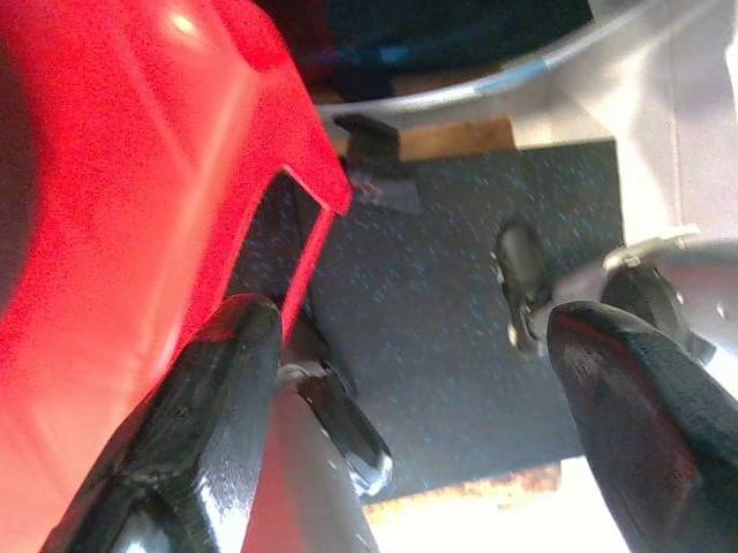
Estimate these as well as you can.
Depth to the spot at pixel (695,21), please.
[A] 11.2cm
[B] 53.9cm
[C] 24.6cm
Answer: B
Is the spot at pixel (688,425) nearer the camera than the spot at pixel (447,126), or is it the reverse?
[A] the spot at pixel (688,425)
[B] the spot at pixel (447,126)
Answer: A
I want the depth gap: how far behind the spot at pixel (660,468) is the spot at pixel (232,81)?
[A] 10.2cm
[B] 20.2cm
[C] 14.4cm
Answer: C
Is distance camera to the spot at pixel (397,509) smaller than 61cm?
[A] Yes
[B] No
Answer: B
